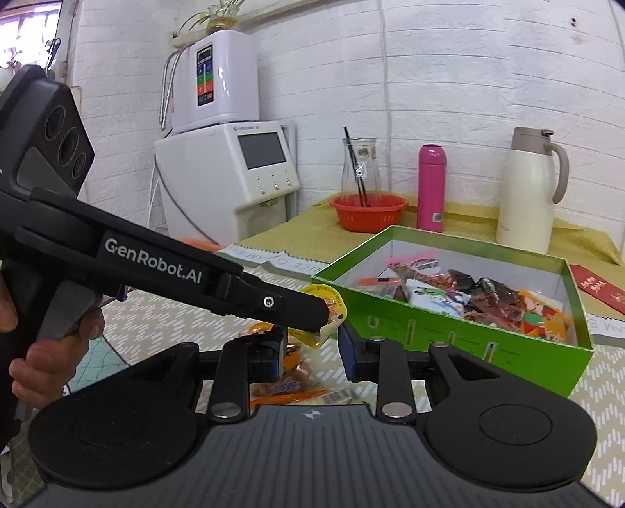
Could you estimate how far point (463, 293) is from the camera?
29.7 cm

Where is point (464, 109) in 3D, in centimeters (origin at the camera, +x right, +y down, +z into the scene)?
(35.0, -33.7, 55.1)

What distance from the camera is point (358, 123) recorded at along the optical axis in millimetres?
712

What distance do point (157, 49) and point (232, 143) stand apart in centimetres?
66.9

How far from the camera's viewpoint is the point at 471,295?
0.312m

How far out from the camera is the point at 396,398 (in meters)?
0.061

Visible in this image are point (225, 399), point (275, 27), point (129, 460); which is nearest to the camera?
point (129, 460)

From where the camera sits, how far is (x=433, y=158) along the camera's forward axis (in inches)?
22.22

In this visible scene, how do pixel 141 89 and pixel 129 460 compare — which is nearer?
pixel 129 460

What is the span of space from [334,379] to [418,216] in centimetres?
48.5

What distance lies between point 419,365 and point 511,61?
2.371ft

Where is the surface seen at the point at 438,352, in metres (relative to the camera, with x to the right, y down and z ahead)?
(0.040, 0.032, 0.084)

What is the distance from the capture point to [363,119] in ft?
2.295

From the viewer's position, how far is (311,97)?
2.469 feet

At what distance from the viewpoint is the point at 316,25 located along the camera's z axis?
0.652 metres

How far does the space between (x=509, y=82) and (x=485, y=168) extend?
224 millimetres

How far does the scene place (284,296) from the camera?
4.36 inches

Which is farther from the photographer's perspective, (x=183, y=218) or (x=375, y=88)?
(x=183, y=218)

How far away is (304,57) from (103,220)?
0.863m

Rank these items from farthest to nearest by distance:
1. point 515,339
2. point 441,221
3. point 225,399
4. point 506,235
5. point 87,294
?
point 441,221
point 506,235
point 515,339
point 87,294
point 225,399

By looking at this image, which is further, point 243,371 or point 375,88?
point 375,88

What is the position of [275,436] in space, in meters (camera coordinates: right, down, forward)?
(-0.007, 0.036, 0.049)

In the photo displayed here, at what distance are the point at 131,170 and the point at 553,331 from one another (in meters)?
1.166
